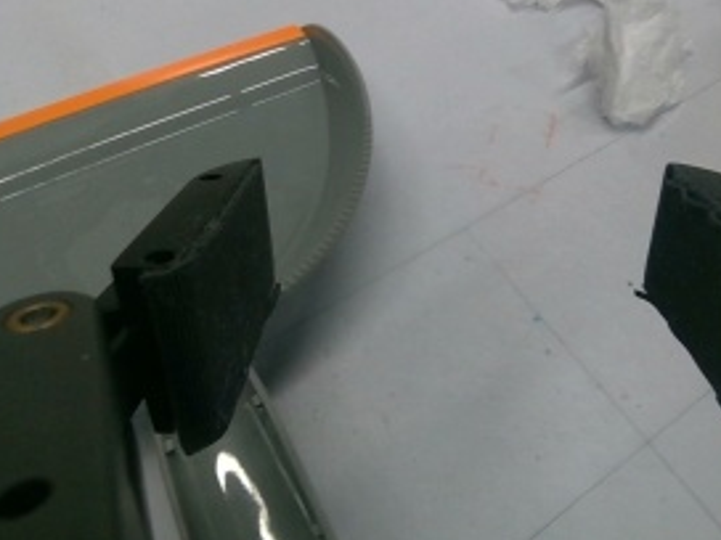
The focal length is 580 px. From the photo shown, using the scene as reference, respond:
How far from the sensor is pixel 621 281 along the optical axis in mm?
189

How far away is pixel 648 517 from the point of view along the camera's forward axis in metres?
0.153

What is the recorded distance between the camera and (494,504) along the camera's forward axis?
0.158 m

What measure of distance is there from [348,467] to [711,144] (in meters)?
0.187

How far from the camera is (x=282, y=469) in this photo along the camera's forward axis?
5.30 inches

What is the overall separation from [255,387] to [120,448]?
0.082 m

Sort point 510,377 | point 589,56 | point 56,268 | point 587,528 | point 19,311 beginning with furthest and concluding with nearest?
point 589,56 > point 56,268 > point 510,377 > point 587,528 > point 19,311

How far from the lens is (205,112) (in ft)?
0.780

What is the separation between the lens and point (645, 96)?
0.218 meters

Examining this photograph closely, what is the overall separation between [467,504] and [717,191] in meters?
0.110

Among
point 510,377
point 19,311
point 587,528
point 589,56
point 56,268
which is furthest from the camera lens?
point 589,56

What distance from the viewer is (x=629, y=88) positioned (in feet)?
0.706

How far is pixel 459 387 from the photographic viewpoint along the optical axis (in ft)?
0.577

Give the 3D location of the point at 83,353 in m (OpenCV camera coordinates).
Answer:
(-0.032, 0.010, 0.072)

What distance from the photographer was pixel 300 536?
127mm

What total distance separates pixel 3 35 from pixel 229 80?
0.111m

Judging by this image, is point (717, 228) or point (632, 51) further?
point (632, 51)

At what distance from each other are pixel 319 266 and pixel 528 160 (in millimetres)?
92

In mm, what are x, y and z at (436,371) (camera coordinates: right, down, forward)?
(24, 32, 179)

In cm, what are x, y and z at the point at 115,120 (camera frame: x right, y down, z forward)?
(-9.7, -6.0, 23.9)

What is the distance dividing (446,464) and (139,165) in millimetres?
158

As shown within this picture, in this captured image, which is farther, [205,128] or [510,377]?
[205,128]

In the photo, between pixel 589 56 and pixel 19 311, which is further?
pixel 589 56
